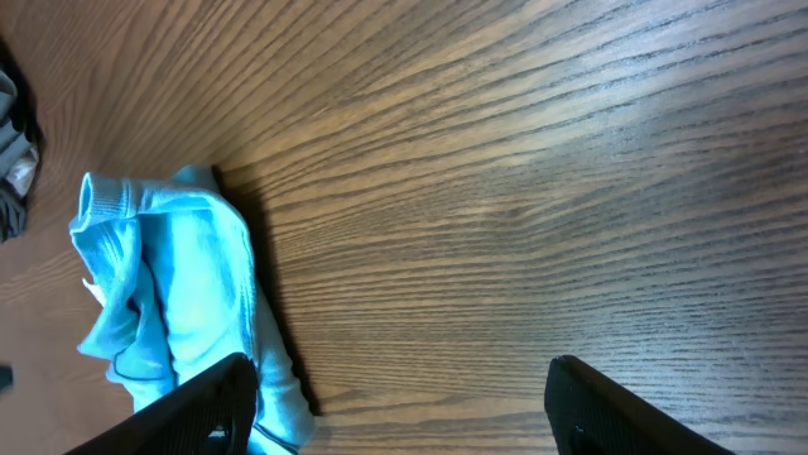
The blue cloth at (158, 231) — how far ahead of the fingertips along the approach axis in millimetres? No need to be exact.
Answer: 166 millimeters.
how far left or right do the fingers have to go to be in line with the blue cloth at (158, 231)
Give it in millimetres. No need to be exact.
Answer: Left 158 millimeters.
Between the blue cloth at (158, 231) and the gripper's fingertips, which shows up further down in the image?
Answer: The gripper's fingertips.
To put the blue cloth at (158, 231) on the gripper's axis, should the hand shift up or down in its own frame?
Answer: Down.
